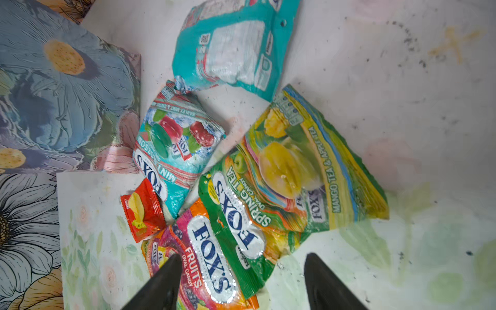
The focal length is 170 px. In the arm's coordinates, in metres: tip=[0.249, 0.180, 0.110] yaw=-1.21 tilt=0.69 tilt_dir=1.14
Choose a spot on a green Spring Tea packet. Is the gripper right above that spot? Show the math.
Green Spring Tea packet: at (233, 223)
Spot straight below the gripper: (284, 222)
Error right in the picture ≈ -0.054 m
Error up in the picture ≈ -0.009 m
Picture right, in the arm's axes = (cos(yaw), sin(yaw)) = (cos(-1.21), sin(-1.21)) = (0.353, -0.936)
Picture up, in the arm's axes = (-sin(yaw), cos(yaw)) = (0.936, 0.353)
Move = error right * picture right + error up * picture up = -0.054 * (0.353, -0.936) + (-0.009) * (0.936, 0.353) = (-0.027, 0.047) m
New position = tip + move = (0.249, 0.180) + (-0.027, 0.047) = (0.222, 0.227) m
Distance to move = sqrt((-0.027)^2 + 0.047^2) = 0.054 m
Lined up (within 0.02 m)? 0.054 >= 0.02, so no
